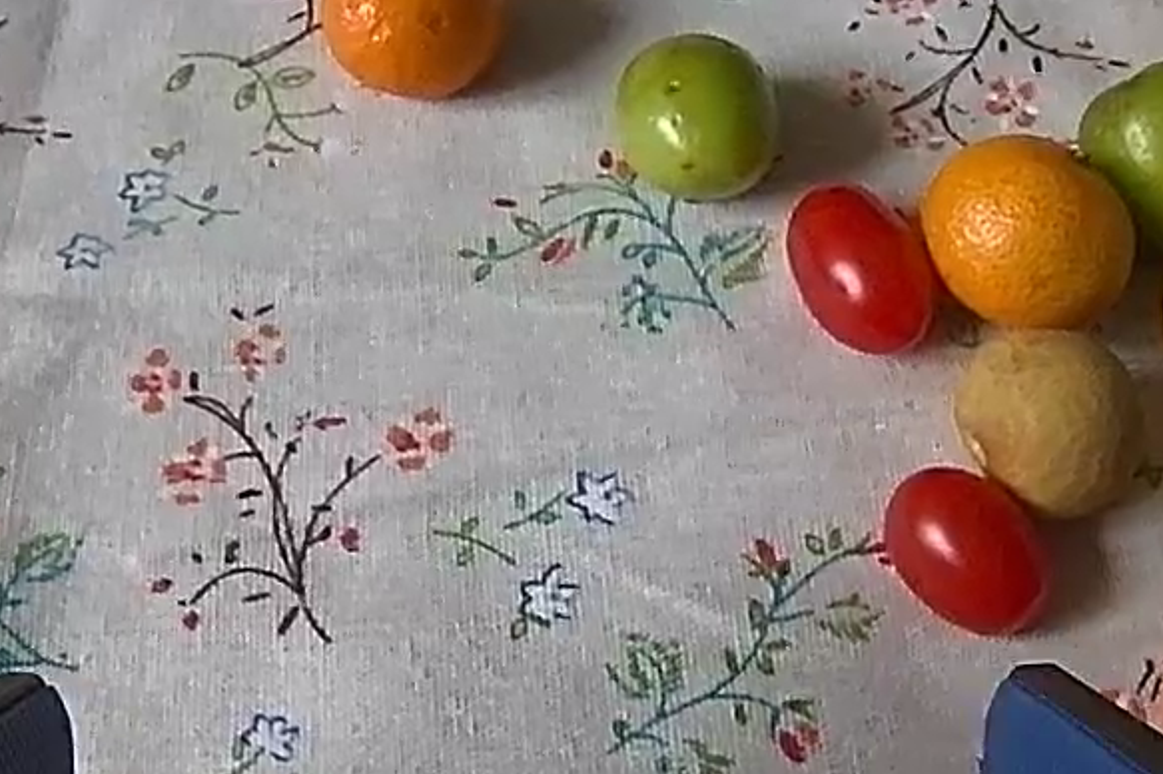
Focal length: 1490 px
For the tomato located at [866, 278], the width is 2 centimetres.
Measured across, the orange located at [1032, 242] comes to 3 centimetres.
